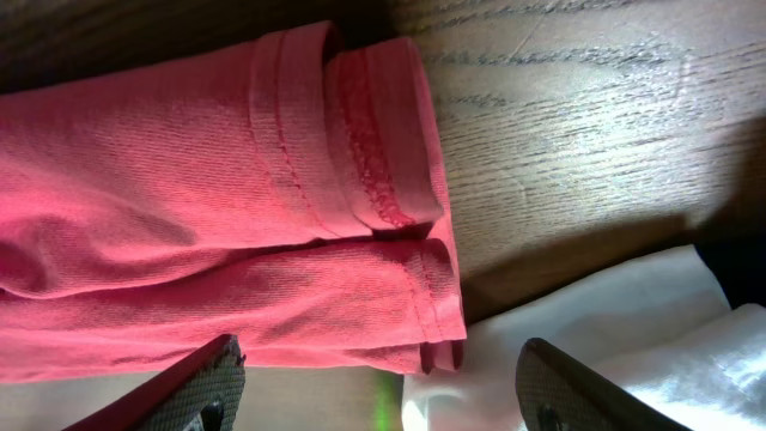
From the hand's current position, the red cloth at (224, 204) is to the left.
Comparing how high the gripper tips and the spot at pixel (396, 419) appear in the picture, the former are higher.
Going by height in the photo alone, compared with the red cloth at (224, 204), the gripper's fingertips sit lower.
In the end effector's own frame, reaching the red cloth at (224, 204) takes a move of 0.036 m to the left, 0.036 m up and 0.011 m forward.
